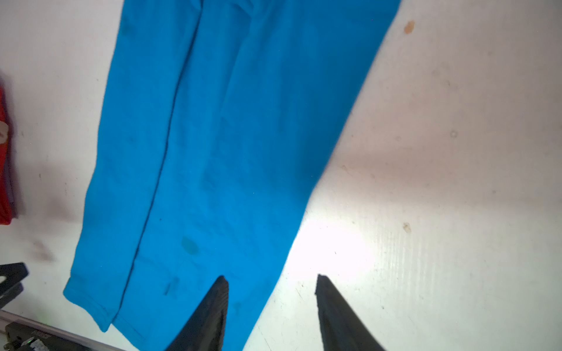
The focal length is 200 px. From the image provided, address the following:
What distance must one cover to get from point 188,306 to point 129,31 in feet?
0.940

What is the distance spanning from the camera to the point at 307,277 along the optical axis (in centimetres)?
18.0

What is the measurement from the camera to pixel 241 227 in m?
0.191

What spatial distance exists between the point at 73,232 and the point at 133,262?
114mm

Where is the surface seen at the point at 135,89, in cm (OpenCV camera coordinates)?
(-14.3, -8.5, 20.9)

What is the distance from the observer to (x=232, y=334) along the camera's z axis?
21.3 cm

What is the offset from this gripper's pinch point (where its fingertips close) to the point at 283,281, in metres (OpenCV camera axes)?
(0.013, 0.045, 0.094)

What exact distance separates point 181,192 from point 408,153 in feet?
0.684

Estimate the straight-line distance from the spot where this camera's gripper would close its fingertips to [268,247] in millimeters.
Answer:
92

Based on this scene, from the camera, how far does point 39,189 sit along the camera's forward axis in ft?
0.954

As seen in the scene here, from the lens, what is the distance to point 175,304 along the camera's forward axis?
0.232 meters

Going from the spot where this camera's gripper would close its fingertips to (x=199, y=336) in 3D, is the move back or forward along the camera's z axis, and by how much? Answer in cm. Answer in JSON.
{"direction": "back", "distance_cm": 3.4}

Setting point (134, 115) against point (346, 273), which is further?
point (134, 115)

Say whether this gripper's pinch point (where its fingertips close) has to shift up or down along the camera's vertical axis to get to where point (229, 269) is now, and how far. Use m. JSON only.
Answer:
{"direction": "down", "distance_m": 0.041}

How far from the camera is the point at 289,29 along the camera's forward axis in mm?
149

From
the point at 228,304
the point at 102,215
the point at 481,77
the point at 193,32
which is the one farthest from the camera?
the point at 102,215

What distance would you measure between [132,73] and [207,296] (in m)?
0.229

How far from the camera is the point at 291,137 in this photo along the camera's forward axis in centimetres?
16.5

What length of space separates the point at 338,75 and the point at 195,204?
171mm

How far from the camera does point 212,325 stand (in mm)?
69

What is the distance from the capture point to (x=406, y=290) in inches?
6.21

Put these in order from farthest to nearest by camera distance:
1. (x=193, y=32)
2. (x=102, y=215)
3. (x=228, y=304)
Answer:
(x=102, y=215)
(x=228, y=304)
(x=193, y=32)

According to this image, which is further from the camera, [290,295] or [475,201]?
[290,295]

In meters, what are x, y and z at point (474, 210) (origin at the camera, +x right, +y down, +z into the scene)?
(0.144, 0.024, 0.138)

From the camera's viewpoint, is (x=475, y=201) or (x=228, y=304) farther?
(x=228, y=304)

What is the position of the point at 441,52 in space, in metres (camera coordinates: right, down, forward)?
(0.117, -0.078, 0.134)

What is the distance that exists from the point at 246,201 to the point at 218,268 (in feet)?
0.254
